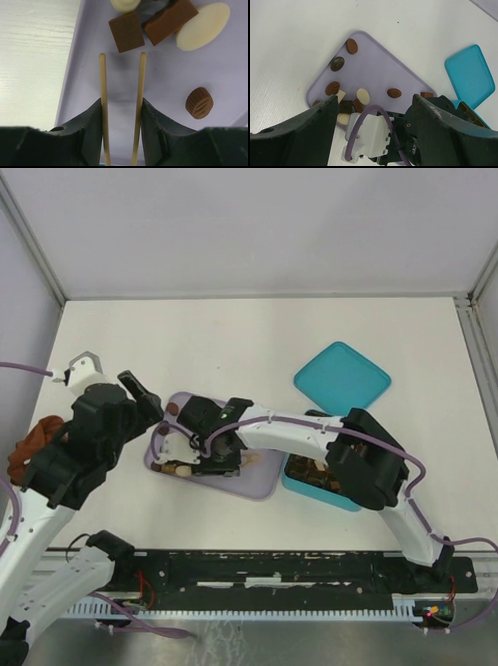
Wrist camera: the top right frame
What's the range from the camera to the lilac tray at (380, 67)? 42.3 centimetres.
gripper has to go left to reach the lilac tray at (380, 67)? No.
